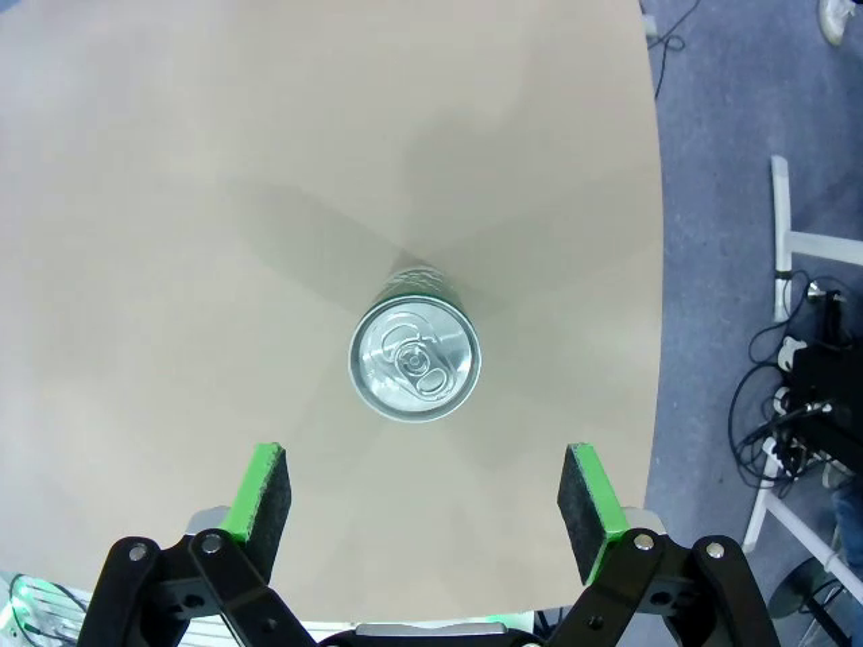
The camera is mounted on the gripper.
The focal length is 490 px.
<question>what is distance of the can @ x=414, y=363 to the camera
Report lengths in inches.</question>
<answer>Roughly 7.5 inches from the viewpoint.</answer>
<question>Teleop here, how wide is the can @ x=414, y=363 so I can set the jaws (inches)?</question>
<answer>Just about 2.0 inches.</answer>
